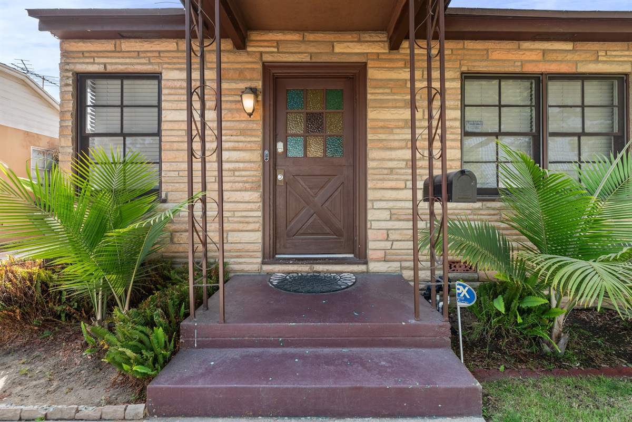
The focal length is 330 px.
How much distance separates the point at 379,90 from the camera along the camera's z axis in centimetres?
351

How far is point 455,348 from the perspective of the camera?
2.59 metres

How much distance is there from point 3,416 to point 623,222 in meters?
4.20

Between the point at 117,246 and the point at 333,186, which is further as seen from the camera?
the point at 333,186

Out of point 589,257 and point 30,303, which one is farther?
point 30,303

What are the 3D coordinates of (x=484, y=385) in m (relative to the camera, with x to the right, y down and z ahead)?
(1.11, 1.15, 2.17)

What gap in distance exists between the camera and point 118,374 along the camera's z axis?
2.12m

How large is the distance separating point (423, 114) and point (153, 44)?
301 centimetres

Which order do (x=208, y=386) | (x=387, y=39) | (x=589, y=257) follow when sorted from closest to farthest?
1. (x=208, y=386)
2. (x=589, y=257)
3. (x=387, y=39)

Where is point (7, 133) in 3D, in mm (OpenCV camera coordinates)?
(-7760, -1942, 8258)

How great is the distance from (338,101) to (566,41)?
2.58m

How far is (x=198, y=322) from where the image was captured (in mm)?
2326

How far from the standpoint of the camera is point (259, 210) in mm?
3535

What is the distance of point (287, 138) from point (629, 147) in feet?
12.6

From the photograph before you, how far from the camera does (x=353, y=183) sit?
12.1ft

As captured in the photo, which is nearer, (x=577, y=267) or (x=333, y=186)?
(x=577, y=267)

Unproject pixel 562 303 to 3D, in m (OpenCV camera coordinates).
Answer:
(2.11, 0.79, 2.81)

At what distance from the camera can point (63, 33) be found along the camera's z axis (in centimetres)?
344

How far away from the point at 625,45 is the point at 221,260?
485cm

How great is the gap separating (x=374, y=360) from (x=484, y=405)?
683 mm

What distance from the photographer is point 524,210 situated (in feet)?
8.50

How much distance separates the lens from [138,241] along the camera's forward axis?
259 centimetres

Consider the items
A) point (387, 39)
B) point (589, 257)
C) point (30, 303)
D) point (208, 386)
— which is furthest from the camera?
point (387, 39)
